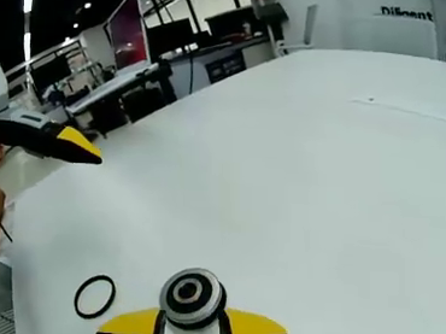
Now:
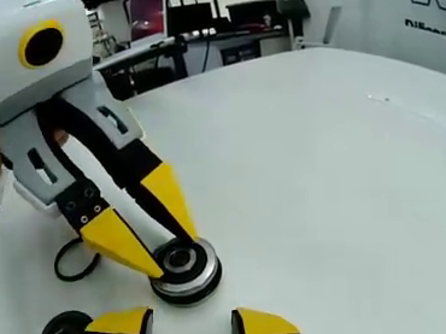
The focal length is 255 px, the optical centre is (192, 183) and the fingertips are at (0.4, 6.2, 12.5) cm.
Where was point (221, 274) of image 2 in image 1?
[225, 300]
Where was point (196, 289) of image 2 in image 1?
[203, 316]
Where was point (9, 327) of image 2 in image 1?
out of view
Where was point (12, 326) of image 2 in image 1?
out of view
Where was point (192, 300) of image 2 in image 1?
[200, 326]
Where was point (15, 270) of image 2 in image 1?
[36, 310]
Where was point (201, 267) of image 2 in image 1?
[207, 296]
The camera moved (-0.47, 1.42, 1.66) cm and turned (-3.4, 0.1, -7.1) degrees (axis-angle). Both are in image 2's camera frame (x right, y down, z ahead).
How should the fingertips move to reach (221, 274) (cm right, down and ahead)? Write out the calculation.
In image 1: (225, 300)
Lens distortion: large, but it has little effect on this depth
Corrected for the turn = (225, 300) rotated by (3.4, -0.1, 7.1) degrees = (210, 285)
Disparity in x = 210 - 221 = -11 px
Pixels from centre = 210 - 192 = 18 px
Depth = (focal length * move right - pixels from centre * move ahead) / disparity = (255 * (-0.47) - 18 * 1.66) / (-11) = (-119.85 - 29.88) / (-11) = -149.73 / (-11) = 13.6 cm
Right of the camera ~ 1.6 cm
Down from the camera ~ 5.1 cm
From the fingertips = (right, down, depth) - fingertips = (1.6, 5.1, 13.6) - (0.4, 6.2, 12.5) = (1.2, -1.1, 1.1) cm
Between the fingers? maybe
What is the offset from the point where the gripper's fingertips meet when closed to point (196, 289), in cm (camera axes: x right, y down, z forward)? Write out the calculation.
In image 1: (203, 316)
Lens distortion: too large to triangulate
Depth by eye ~ 13.0 cm
Right of the camera ~ 0.2 cm
Down from the camera ~ 5.8 cm
From the fingertips = (right, down, depth) - fingertips = (0.2, 5.8, 13.0) - (0.4, 6.2, 12.5) = (-0.2, -0.4, 0.5) cm
Between the fingers? yes
